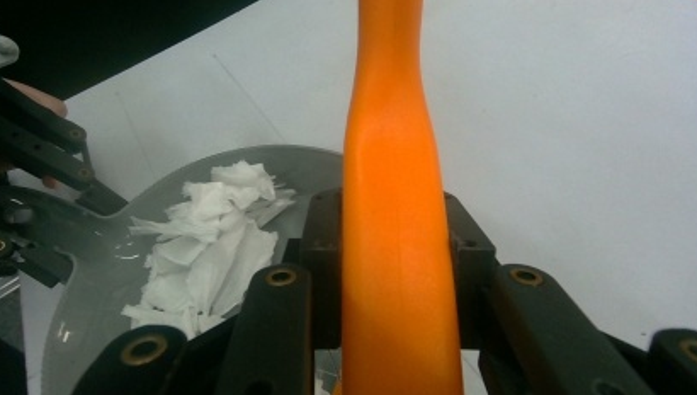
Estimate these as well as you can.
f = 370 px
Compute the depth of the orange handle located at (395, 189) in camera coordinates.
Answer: About 8 cm
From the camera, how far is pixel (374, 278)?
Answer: About 7 cm
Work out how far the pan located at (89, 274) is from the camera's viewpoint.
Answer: About 19 cm
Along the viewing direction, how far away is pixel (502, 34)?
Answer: About 28 cm
